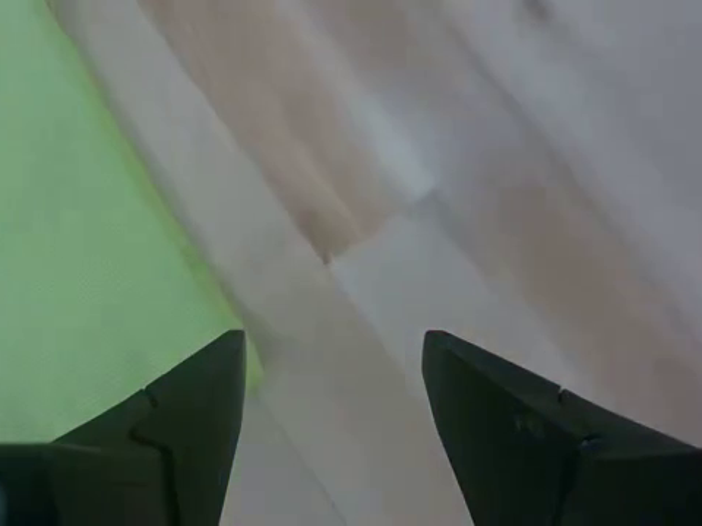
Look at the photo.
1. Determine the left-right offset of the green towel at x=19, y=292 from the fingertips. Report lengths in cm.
left by 10.9 cm
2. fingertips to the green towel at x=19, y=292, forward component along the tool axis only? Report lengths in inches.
2.4 in
